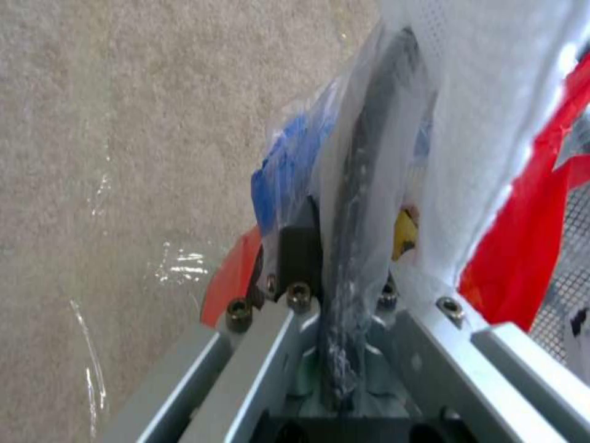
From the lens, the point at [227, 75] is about 50.8 cm away.
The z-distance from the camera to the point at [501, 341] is 7.5 cm.
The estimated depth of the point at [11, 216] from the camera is 29.5 cm.
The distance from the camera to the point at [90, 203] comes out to 33.8 cm.
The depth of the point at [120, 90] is 39.3 cm.
